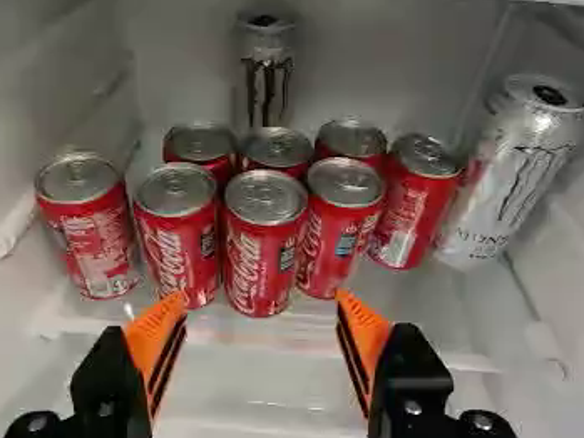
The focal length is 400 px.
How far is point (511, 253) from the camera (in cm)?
35.9
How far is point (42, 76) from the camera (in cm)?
27.8
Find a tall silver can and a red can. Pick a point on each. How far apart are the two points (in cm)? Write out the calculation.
Tall silver can: pixel (514, 173), depth ≈ 27.8 cm
Red can: pixel (89, 229), depth ≈ 26.3 cm
Offset across the image ≈ 29.3 cm
Depth offset = 27.8 - 26.3 = 1.5 cm
Distance = √(offset across the image² + depth offset²) = √(29.3² + 1.5²) = 29.3 cm
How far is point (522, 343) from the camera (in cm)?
30.9
